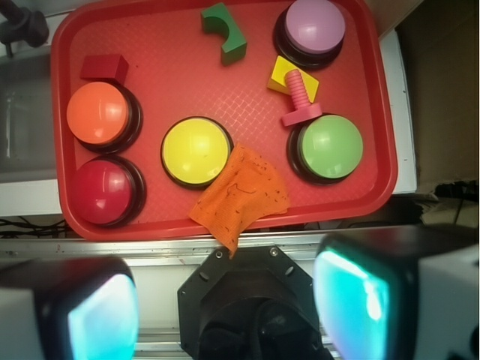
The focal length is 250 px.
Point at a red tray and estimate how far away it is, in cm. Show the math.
Pixel: (178, 80)
Edges: (55, 123), (389, 105)
Size in pixels = √((389 - 55)² + (123 - 105)²) = 334 px
Actual size ≈ 41.3 cm
Depth = focal length · actual size / size in pixels = 250 · 41.3 / 334 = 30.9 cm
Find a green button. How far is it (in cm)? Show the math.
Pixel: (332, 144)
Edges: (331, 115), (331, 178)
Size in pixels = 178 - 115 = 63 px
Actual size ≈ 7.1 cm
Depth = focal length · actual size / size in pixels = 250 · 7.1 / 63 = 28.2 cm
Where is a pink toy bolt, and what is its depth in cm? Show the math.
Pixel: (305, 112)
Edges: (288, 71), (303, 121)
Size in pixels = √((303 - 288)² + (121 - 71)²) = 52 px
Actual size ≈ 5.9 cm
Depth = focal length · actual size / size in pixels = 250 · 5.9 / 52 = 28.4 cm
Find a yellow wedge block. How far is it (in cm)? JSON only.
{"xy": [282, 67], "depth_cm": 28.3}
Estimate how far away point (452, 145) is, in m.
0.261
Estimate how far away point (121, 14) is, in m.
0.305
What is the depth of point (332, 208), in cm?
29.8
